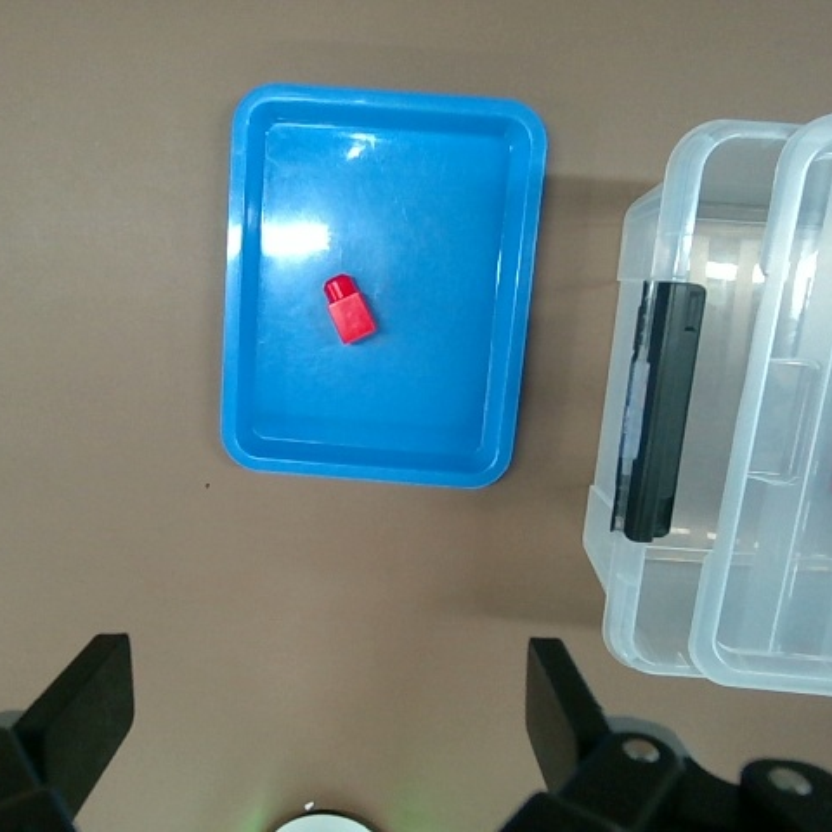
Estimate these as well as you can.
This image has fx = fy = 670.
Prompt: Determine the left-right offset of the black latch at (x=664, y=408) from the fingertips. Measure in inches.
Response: 8.1 inches right

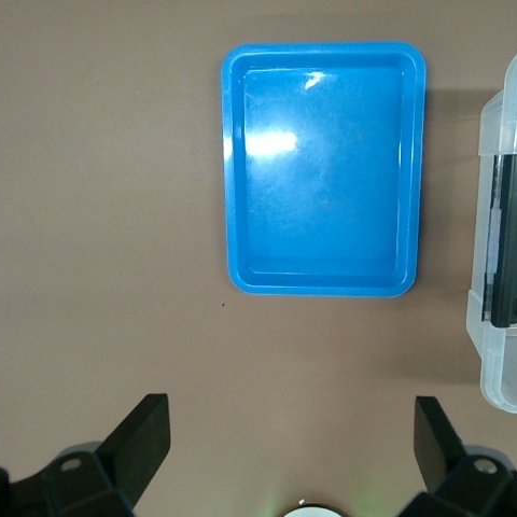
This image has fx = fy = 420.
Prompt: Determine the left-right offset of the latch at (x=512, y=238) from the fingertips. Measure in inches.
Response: 8.1 inches right

